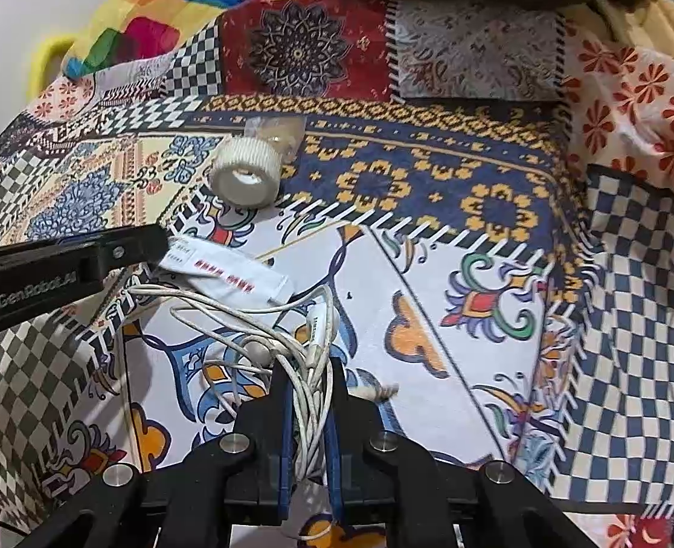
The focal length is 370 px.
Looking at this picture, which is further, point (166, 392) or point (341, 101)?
point (341, 101)

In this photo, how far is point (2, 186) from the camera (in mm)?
312

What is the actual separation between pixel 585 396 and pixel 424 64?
0.28 m

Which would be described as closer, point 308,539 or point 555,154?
point 308,539

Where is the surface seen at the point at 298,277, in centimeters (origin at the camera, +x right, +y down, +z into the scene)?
(-1.9, 0.2, 17.9)

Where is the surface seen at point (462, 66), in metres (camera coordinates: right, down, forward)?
(0.111, -0.174, 0.268)

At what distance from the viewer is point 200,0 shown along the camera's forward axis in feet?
1.53

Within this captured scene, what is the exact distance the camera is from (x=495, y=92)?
0.27 metres

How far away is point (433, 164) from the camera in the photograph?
0.21 metres

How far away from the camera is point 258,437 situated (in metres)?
0.08

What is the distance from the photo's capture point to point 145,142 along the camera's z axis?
0.28m

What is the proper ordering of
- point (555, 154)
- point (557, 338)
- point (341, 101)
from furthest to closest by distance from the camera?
1. point (341, 101)
2. point (555, 154)
3. point (557, 338)

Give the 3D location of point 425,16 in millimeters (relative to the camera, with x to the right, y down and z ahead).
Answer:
(84, -227, 267)

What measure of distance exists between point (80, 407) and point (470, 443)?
7.44 inches

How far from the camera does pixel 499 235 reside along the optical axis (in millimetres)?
175

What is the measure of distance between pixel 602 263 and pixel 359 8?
303 millimetres

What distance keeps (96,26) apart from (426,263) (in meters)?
0.80

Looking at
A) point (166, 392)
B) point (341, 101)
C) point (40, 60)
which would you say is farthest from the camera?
point (40, 60)

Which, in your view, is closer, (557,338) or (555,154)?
(557,338)

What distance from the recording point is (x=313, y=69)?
33.7cm

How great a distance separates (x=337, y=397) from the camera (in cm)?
9.8

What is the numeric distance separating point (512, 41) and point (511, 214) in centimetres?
18.7

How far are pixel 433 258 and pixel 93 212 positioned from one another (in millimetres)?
247
